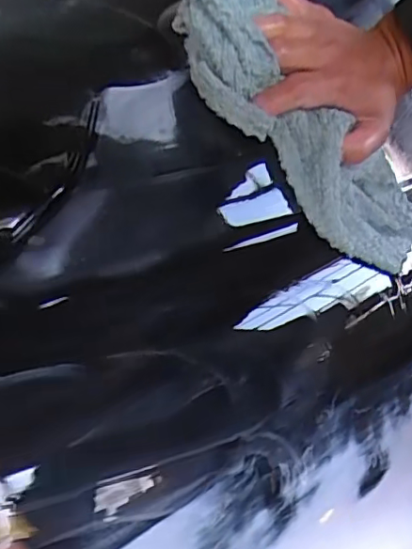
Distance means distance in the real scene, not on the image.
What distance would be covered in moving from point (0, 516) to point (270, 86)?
0.299 metres

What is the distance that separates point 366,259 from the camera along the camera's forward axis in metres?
0.408

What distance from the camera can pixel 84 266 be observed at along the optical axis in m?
0.300

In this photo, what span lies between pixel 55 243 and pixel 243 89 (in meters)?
0.165

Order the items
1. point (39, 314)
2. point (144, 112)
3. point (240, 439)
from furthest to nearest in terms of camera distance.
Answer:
point (144, 112) → point (240, 439) → point (39, 314)

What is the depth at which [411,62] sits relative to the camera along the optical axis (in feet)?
1.348

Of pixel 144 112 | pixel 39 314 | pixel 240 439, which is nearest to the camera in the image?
pixel 39 314

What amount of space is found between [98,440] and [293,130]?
0.242 metres

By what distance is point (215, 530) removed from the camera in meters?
0.304

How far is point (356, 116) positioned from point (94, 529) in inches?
12.46

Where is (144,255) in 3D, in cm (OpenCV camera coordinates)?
(-3.4, -1.0, 32.0)

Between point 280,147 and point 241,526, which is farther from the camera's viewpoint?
point 280,147

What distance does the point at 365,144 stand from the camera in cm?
39.6

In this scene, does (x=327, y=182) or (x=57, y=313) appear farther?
(x=327, y=182)

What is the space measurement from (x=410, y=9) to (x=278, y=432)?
0.321 m

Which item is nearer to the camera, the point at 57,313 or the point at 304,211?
the point at 57,313

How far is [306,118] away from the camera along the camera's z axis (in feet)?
1.249

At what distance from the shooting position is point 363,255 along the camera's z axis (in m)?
0.407

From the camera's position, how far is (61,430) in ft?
0.859

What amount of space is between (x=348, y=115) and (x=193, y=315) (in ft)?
0.616

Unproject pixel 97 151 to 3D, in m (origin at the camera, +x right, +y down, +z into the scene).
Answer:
(-0.061, -0.069, 0.330)

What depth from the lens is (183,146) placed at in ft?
1.170

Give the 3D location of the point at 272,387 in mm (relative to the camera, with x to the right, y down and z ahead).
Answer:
(42, 71, 335)
